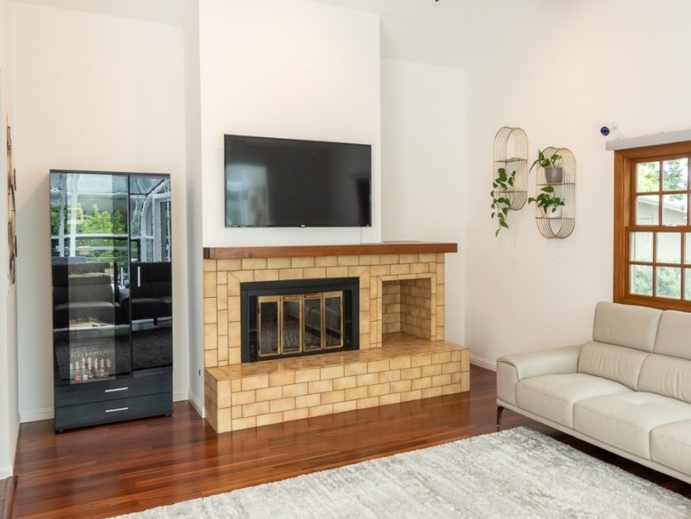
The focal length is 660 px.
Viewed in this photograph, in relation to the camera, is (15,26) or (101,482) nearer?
(101,482)

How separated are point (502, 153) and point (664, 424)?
10.7 feet

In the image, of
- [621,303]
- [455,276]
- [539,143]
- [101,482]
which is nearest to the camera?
[101,482]

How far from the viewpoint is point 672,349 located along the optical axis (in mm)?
3950

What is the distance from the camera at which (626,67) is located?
457cm

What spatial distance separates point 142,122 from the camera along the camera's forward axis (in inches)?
217

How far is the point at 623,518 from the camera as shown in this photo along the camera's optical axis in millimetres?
3022

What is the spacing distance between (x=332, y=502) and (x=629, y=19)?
3.79 meters

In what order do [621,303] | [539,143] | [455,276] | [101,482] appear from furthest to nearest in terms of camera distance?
[455,276] > [539,143] > [621,303] > [101,482]

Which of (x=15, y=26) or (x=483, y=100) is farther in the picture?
(x=483, y=100)

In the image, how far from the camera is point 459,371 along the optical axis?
5555 mm

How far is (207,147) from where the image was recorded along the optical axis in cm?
514

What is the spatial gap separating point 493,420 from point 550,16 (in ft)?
10.9

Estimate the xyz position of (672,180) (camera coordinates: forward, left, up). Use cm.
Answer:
(438, -232, 57)

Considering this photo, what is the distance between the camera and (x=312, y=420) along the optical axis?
4.98 meters

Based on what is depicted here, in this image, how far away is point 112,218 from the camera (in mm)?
4937

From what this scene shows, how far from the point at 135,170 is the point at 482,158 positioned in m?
3.04

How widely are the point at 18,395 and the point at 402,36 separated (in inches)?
164

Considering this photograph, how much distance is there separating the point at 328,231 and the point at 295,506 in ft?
8.60

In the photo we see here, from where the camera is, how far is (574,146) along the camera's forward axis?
515cm

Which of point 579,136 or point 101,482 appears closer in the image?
point 101,482

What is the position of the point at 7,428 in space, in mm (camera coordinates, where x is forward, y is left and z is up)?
(4148, 1853, -945)

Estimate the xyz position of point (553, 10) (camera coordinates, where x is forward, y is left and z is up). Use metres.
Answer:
(5.27, -1.73, 2.07)
